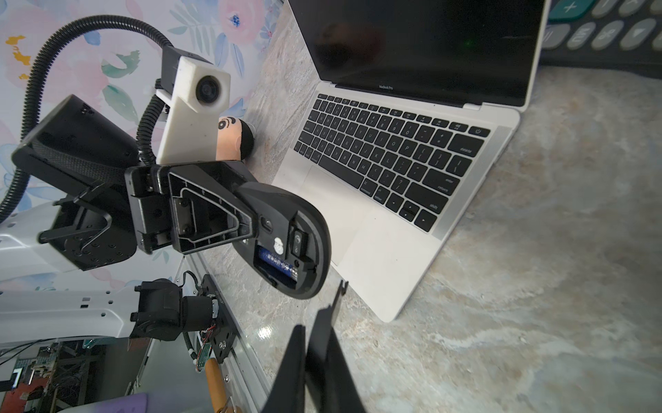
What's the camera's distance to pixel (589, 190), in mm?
164 millimetres
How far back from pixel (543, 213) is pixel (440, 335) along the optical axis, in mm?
28 millimetres
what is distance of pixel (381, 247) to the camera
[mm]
259 millimetres
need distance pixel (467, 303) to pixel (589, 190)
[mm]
114 millimetres
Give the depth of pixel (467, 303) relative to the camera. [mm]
198 millimetres
